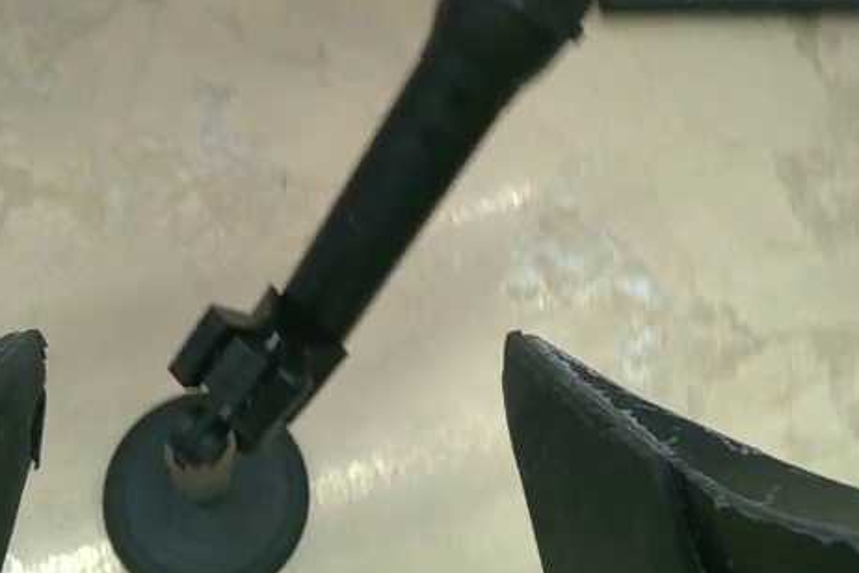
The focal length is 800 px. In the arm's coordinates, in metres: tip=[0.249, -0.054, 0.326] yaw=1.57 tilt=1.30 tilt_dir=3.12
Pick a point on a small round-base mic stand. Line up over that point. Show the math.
Small round-base mic stand: at (205, 501)
Spot straight below the gripper: (244, 514)
Gap right in the image ≈ -0.021 m
Gap up in the image ≈ 0.005 m
Image right, in the arm's axes = (cos(yaw), sin(yaw)) = (cos(1.57), sin(1.57)) = (0.001, 1.000)
Image up, in the arm's axes = (-sin(yaw), cos(yaw)) = (-1.000, 0.001)
Move = gap right · image right + gap up · image up = -0.021 · (0.001, 1.000) + 0.005 · (-1.000, 0.001) = (-0.005, -0.021) m
New position = tip + move = (0.249, -0.054) + (-0.005, -0.021) = (0.244, -0.075) m
Distance to move = √((-0.005)² + (-0.021)²) = 0.022 m
Lined up already (within 0.02 m)? 0.022 ≥ 0.02, so no
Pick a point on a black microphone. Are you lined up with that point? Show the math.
Black microphone: at (443, 123)
Spot straight below the gripper: (244, 514)
Gap right in the image ≈ 0.058 m
Gap up in the image ≈ 0.100 m
Image right, in the arm's axes = (cos(yaw), sin(yaw)) = (cos(1.57), sin(1.57)) = (0.001, 1.000)
Image up, in the arm's axes = (-sin(yaw), cos(yaw)) = (-1.000, 0.001)
Move = gap right · image right + gap up · image up = 0.058 · (0.001, 1.000) + 0.100 · (-1.000, 0.001) = (-0.100, 0.058) m
New position = tip + move = (0.249, -0.054) + (-0.100, 0.058) = (0.149, 0.004) m
Distance to move = √((-0.100)² + 0.058²) = 0.116 m
Lined up (within 0.02 m)? 0.116 ≥ 0.02, so no
